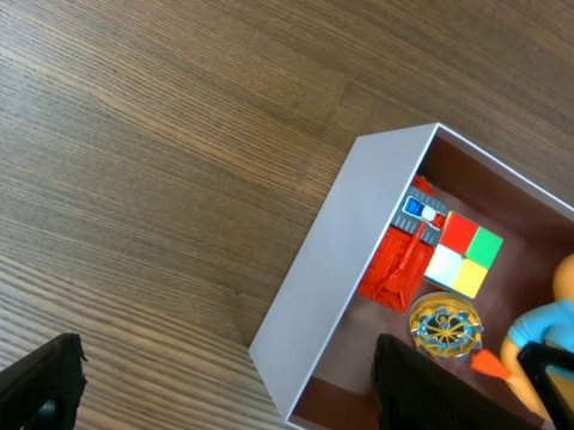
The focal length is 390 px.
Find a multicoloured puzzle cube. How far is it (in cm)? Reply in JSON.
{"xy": [470, 244], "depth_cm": 26.9}
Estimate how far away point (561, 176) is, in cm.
34.1
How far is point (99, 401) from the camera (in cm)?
29.0
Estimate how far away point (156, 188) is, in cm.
28.0
